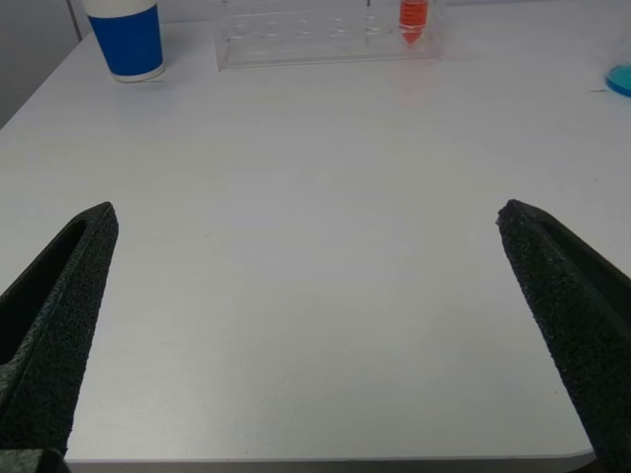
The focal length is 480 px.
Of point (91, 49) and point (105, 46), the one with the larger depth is point (91, 49).
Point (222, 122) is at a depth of 427 millimetres.
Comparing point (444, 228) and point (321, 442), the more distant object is point (444, 228).
